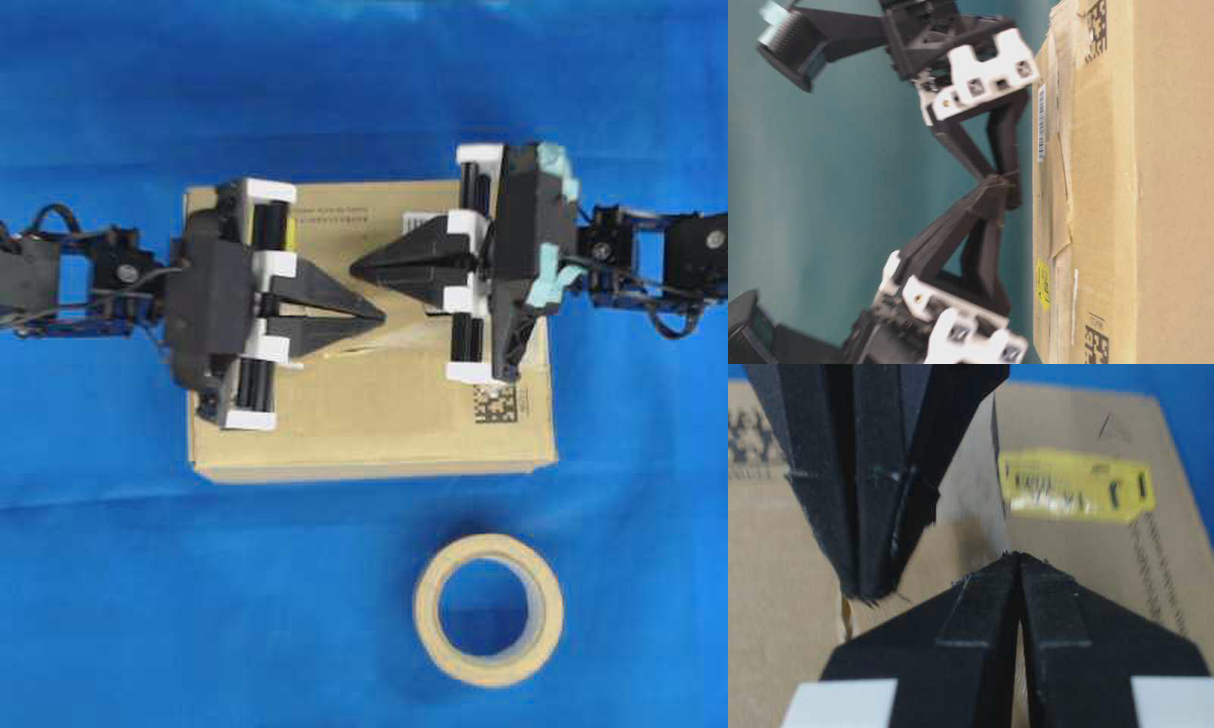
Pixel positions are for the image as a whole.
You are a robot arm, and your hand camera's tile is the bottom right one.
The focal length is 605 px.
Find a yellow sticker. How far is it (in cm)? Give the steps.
Pixel: (1078, 484)
Opposite edges: (1000, 480), (1153, 490)
Apparent size = √((1153 − 1000)² + (490 − 480)²) = 153 px
True size ≈ 6.0 cm
Depth = focal length × true size / apparent size = 605 × 6.0 / 153 = 23.7 cm
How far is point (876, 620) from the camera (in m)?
0.185
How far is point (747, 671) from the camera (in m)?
0.171
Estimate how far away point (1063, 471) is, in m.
0.233
